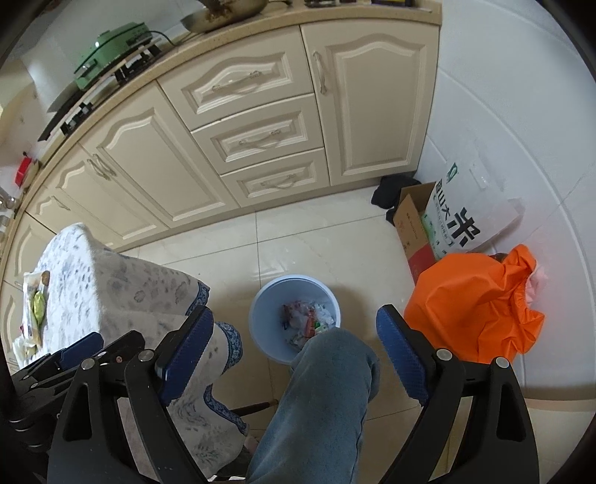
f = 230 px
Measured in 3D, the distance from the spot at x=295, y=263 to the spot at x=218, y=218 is 439 mm.
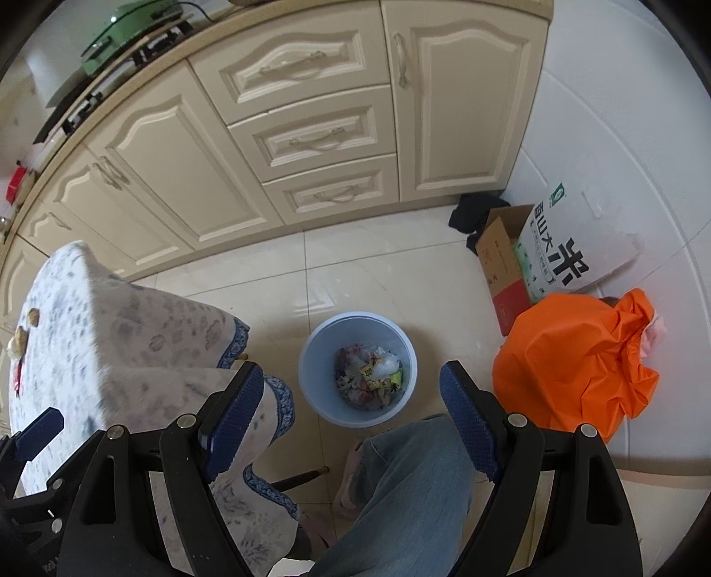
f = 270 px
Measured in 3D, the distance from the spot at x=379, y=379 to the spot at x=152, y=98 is 907 mm.
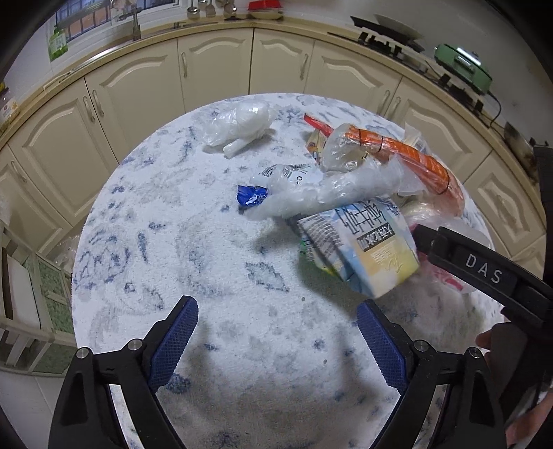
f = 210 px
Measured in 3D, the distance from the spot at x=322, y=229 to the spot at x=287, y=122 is 195 mm.
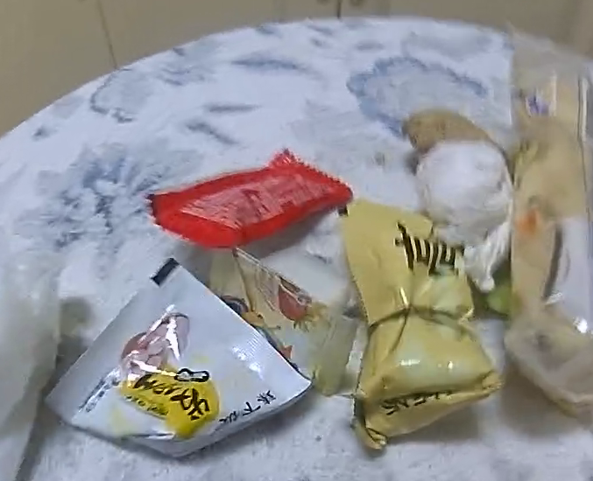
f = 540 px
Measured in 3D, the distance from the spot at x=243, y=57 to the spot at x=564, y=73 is 158 mm.
